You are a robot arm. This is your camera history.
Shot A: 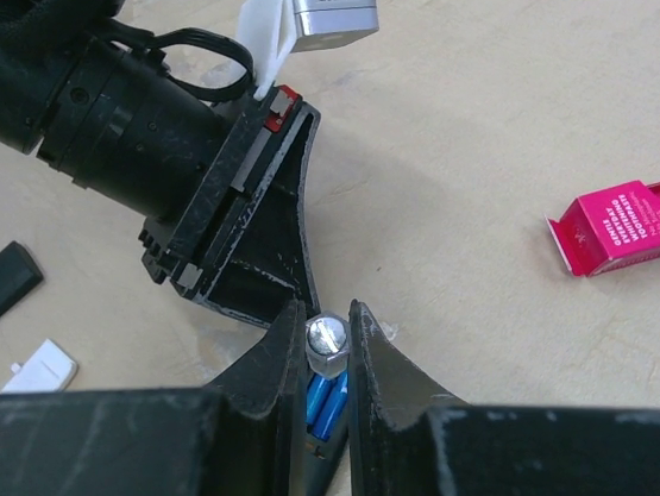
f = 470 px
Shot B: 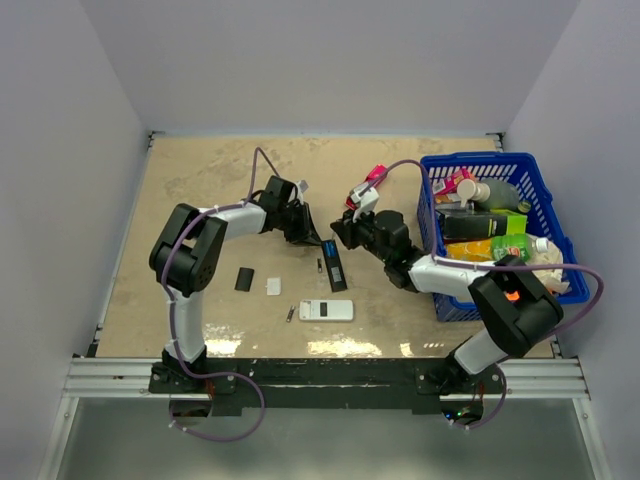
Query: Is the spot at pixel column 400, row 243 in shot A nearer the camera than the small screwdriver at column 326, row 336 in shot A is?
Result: no
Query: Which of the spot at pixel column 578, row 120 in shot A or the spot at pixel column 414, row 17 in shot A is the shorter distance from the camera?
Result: the spot at pixel column 578, row 120 in shot A
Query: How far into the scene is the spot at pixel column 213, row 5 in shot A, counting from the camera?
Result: 16.0 inches
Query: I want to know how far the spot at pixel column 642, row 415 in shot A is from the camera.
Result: 1.3 inches
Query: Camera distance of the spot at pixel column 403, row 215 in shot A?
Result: 11.4 inches
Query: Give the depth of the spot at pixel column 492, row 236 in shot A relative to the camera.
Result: 10.8 inches
